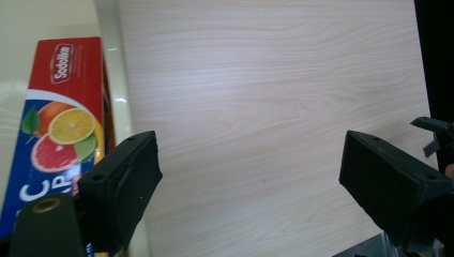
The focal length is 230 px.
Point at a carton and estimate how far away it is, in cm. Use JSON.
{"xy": [57, 123], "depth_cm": 16.2}
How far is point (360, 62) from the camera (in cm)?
40.5
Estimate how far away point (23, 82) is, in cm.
24.0
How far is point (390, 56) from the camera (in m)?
0.432
